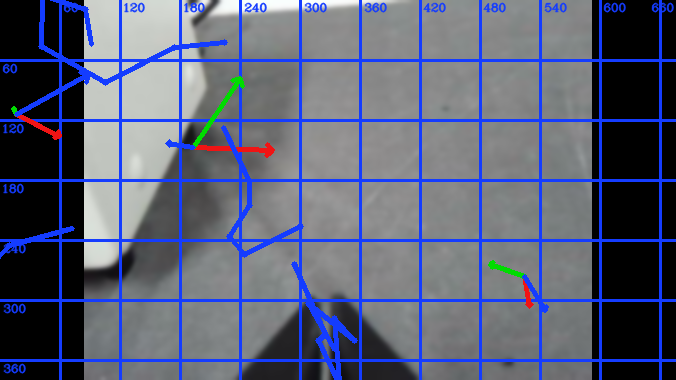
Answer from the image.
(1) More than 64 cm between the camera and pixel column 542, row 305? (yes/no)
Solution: No
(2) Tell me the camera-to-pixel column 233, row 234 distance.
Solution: Estimated at 33.1 cm.
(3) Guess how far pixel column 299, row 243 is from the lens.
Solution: It's about 32.1 cm away.
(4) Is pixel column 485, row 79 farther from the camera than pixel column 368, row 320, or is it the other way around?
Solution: I'd go with pixel column 485, row 79.
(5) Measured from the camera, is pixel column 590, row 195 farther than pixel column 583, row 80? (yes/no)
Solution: No
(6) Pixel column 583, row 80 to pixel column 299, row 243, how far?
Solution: Straight line: 29.0 cm.
